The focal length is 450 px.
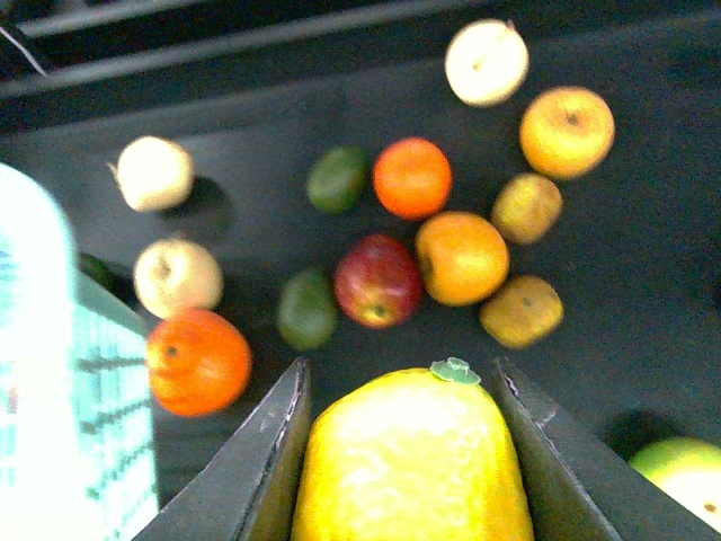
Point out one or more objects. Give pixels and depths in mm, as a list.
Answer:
- lemon (411, 462): 73 mm
- shelf tray (653, 304): 440 mm

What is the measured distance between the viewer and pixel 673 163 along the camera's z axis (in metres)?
0.501

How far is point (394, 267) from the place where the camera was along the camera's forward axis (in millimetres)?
427

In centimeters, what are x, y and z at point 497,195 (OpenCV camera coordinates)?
(15.7, -9.3, 51.6)

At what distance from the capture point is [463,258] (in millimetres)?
422

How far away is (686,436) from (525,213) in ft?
0.806

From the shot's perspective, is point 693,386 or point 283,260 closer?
point 693,386

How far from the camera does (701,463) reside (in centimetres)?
32.3

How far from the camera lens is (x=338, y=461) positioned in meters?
0.076

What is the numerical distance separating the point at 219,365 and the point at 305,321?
9.1 centimetres

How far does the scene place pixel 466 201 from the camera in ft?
1.701

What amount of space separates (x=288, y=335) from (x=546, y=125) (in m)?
0.353

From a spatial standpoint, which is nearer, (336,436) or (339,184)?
(336,436)

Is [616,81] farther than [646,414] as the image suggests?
Yes

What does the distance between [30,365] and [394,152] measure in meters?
0.408

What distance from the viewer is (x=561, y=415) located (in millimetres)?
79

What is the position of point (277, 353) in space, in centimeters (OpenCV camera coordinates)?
(-8.9, 8.3, 48.2)

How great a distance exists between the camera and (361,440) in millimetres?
78
